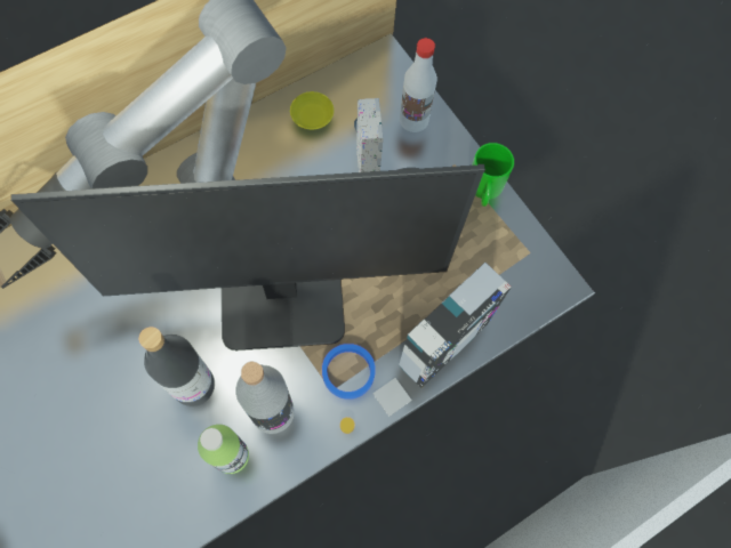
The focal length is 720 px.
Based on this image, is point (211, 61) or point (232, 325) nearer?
point (211, 61)

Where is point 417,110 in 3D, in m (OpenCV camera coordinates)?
(0.099, -0.313, 1.381)

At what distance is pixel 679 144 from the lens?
7.590 ft

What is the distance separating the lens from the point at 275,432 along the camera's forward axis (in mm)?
1225

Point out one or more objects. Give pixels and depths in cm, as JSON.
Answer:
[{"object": "bottle", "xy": [418, 89], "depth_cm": 132.3}, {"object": "tile", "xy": [392, 396], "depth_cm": 125.9}]

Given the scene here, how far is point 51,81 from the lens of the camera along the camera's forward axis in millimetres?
1131

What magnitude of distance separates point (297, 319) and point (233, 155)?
1.030 feet

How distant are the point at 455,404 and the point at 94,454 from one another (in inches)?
41.48

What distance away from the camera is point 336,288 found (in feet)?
4.331

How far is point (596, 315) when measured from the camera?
2100mm

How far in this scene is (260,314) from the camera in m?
1.298

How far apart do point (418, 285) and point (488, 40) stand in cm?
140.3

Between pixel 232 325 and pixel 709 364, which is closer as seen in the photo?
pixel 232 325

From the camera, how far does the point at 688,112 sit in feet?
7.735

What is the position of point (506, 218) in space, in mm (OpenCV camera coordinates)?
(272, -107, 1392)

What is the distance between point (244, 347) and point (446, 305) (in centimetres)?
38.3

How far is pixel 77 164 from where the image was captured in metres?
1.040

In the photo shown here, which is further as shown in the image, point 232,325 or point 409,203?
point 232,325
